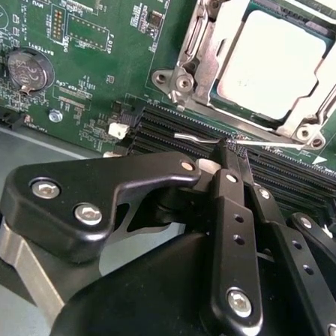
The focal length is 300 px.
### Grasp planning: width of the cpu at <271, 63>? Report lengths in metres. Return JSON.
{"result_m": 0.043}

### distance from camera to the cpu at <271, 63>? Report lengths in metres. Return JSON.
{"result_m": 0.138}

